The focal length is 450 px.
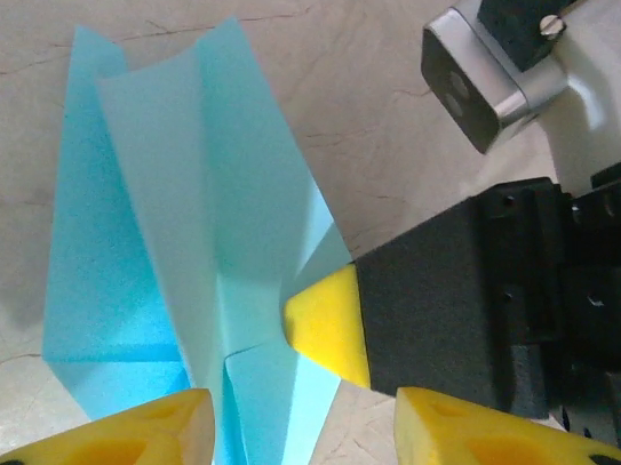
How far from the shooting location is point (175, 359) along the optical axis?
145 mm

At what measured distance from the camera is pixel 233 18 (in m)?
0.168

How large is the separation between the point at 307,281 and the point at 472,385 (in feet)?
0.198

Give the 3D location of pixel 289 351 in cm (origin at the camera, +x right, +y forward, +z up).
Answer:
(-0.7, 14.8, -3.9)

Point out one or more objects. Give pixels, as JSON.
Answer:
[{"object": "paper plane", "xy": [193, 219]}]

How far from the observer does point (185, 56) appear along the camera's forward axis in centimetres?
15.0

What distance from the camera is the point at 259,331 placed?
0.145 m

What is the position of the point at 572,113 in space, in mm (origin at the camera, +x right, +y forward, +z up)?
(70, 122, 32)

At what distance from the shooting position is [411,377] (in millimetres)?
118

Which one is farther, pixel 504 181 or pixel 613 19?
pixel 504 181

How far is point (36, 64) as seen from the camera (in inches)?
5.34

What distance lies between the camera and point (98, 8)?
14.5 centimetres

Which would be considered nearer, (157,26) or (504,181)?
(157,26)

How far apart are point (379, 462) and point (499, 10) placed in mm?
188

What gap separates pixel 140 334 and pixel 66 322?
2.2cm

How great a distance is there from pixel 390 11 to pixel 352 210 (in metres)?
0.095

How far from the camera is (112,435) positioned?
0.230 ft

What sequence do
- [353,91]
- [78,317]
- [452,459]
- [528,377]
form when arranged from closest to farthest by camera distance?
[452,459], [528,377], [78,317], [353,91]
